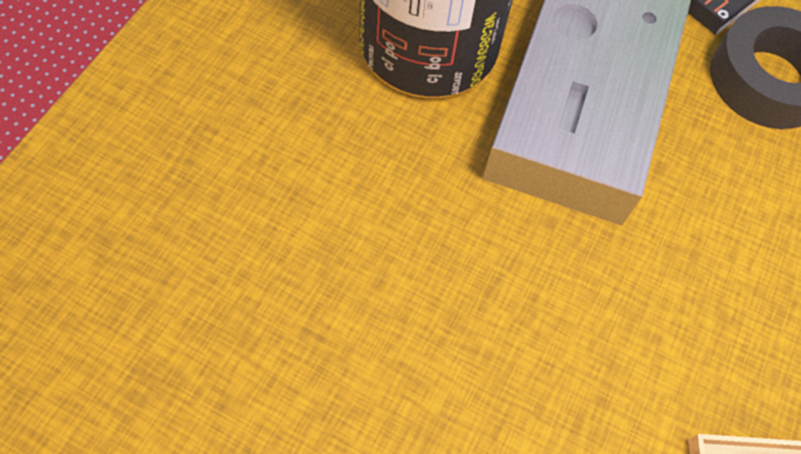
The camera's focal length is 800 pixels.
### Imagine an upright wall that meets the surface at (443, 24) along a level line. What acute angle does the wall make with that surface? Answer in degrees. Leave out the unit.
0

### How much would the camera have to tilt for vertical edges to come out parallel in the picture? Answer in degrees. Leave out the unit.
64

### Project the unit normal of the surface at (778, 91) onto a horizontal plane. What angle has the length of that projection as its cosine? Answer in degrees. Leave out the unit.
90

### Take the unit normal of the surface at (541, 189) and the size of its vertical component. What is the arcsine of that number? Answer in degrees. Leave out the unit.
0

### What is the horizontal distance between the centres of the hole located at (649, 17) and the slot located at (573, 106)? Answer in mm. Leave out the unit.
63

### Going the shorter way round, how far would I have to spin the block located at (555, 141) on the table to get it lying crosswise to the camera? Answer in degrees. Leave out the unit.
70

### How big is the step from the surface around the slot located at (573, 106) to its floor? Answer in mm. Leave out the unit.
6

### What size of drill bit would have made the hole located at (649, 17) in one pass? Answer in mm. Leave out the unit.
7

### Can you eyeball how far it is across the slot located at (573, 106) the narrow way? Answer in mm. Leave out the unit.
7

